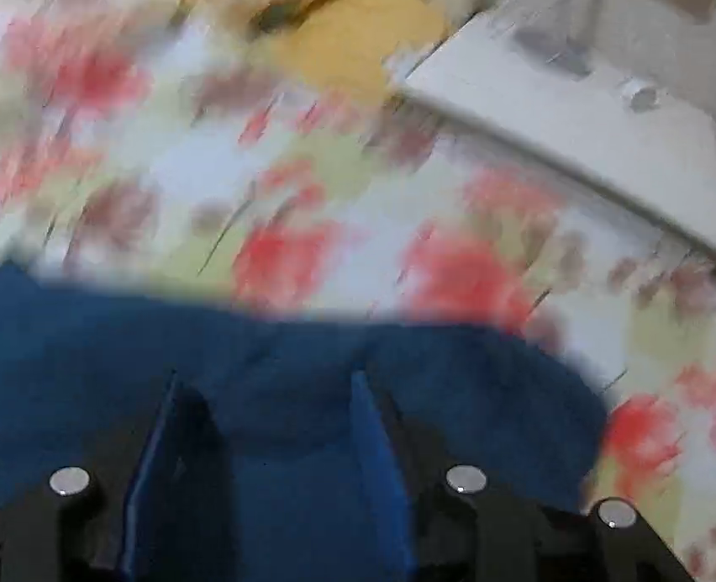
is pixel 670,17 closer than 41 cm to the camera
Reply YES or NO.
NO.
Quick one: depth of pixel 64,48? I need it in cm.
31.4
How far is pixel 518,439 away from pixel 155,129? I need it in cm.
28.1
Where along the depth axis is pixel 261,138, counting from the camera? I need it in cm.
31.2
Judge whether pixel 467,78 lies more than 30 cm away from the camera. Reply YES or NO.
YES.
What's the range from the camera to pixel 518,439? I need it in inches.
5.8
